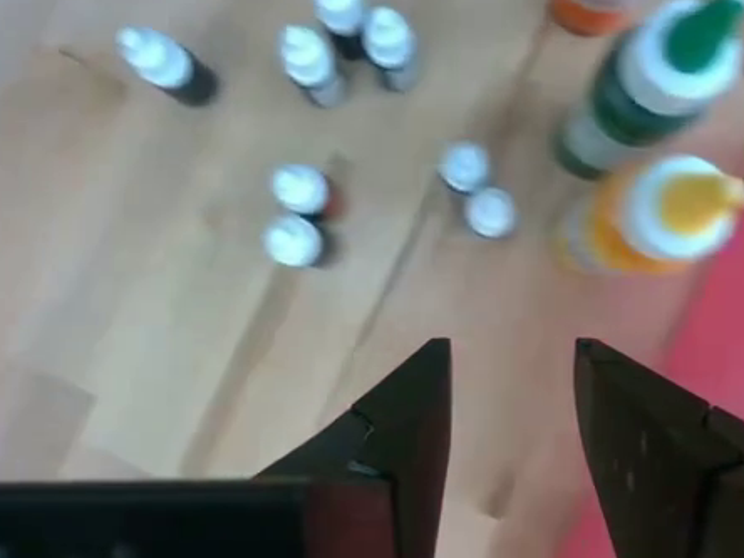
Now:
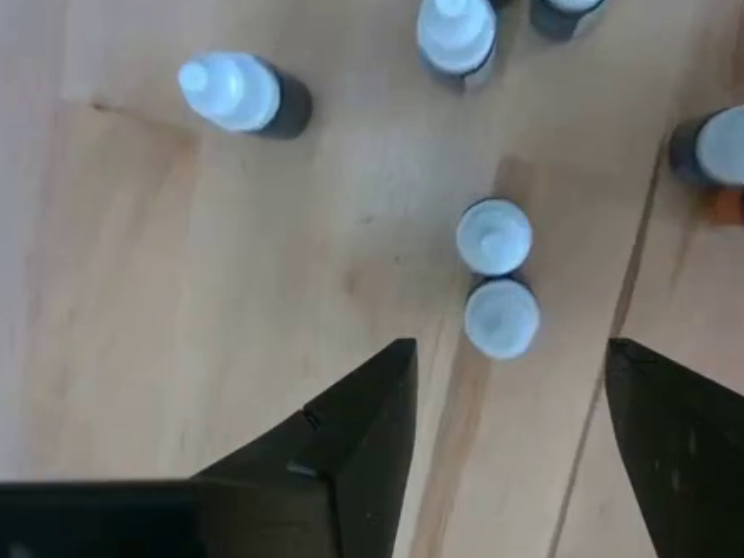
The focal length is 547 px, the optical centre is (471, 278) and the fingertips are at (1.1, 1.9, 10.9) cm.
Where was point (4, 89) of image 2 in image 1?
out of view
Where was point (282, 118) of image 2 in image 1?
[192, 88]
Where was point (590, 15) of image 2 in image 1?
[401, 76]
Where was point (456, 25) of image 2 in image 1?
[298, 51]
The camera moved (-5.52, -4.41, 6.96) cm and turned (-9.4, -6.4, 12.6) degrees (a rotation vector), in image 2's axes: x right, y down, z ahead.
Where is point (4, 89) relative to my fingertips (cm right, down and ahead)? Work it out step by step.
Match in image 1: out of view, so can't triangulate
Estimated depth ≈ 16.0 cm
Right of the camera ≈ -13.9 cm
Down from the camera ≈ -5.6 cm
Offset = (right, down, depth) - fingertips = (-13.9, -5.6, 16.0) - (1.1, 1.9, 10.9) = (-15.0, -7.5, 5.1) cm
Between the fingers? no
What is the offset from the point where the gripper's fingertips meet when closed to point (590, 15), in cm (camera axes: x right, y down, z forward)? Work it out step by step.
Match in image 1: (401, 76)
Lens distortion: small
Corrected for the turn = (401, 76) rotated by (9.4, 6.4, -12.6) degrees = (404, -14)
Parallax in x = 404 - 590 = -186 px
Pixels from centre = 404 - 471 = -67 px
Depth = (focal length * move right - pixels from centre * move ahead) / parallax = (547 * (-5.52) - (-67) * 6.96) / (-186) = (-3019.44 - (-466.32)) / (-186) = -2553.12 / (-186) = 13.7 cm
Right of the camera = (x - centre x) * depth / focal length = (590 - 471) * 13.7 / 547 = 3.0 cm
Down from the camera = (y - centre y) * depth / focal length = (15 - 278) * 13.7 / 547 = -6.6 cm
Offset = (right, down, depth) - fingertips = (3.0, -6.6, 13.7) - (1.1, 1.9, 10.9) = (1.9, -8.5, 2.8) cm
Between the fingers? no
